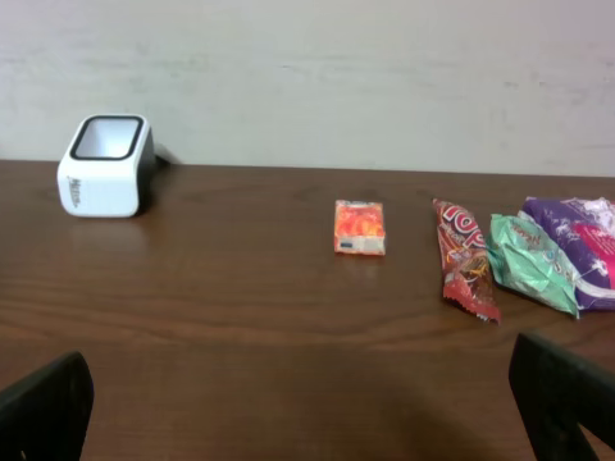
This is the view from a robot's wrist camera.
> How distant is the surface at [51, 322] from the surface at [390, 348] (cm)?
27.1 centimeters
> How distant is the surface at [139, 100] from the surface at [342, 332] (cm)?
42.7 centimeters
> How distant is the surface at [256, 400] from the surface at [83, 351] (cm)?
13.8 centimeters
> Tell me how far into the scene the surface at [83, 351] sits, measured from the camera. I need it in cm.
30.3 centimeters
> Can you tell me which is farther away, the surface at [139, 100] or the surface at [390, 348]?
the surface at [139, 100]
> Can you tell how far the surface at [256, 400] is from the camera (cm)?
27.7 centimeters
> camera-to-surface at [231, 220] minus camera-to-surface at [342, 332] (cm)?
14.2 centimeters
